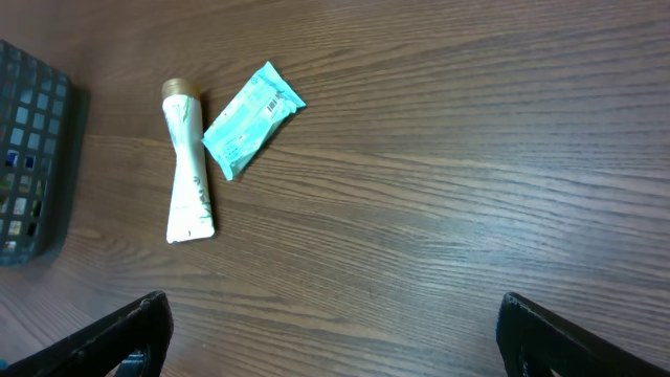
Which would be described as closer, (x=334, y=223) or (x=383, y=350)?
(x=383, y=350)

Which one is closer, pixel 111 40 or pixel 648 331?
pixel 648 331

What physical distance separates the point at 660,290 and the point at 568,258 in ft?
0.168

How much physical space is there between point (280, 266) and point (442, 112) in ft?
0.749

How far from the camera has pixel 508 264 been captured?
266 mm

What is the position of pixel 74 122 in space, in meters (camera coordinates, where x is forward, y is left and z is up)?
(0.637, 0.487, 0.122)

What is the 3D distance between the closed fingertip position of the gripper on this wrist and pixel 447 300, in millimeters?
218

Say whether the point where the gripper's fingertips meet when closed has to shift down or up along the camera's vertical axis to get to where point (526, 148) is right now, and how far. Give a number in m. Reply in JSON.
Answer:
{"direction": "up", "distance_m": 0.066}

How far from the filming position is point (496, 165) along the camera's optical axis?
285 millimetres

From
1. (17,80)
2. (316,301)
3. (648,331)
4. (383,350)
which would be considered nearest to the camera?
(648,331)

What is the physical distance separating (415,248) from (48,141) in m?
0.638

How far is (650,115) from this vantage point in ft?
0.799

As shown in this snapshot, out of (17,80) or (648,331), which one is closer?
(648,331)

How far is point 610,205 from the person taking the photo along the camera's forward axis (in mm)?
243

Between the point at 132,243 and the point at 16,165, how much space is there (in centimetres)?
23.8

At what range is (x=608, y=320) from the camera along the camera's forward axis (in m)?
0.230

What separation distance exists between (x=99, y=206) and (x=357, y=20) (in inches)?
19.79

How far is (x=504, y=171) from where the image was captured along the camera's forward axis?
282 mm

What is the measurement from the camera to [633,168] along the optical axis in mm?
242

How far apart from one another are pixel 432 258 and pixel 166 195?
0.378 meters

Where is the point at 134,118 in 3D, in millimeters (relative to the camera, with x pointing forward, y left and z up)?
(566, 332, 114)

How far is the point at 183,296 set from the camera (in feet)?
1.397

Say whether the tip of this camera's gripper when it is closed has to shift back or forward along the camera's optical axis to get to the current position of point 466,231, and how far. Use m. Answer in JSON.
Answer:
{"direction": "forward", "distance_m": 0.191}

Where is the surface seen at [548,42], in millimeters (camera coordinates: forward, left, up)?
(286, -184, 123)

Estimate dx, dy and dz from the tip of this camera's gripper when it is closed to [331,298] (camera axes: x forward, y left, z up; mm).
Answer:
(236, 0, -75)

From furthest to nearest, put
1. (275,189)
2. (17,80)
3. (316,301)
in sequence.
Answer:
(17,80)
(275,189)
(316,301)

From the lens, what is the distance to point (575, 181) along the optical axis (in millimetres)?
256
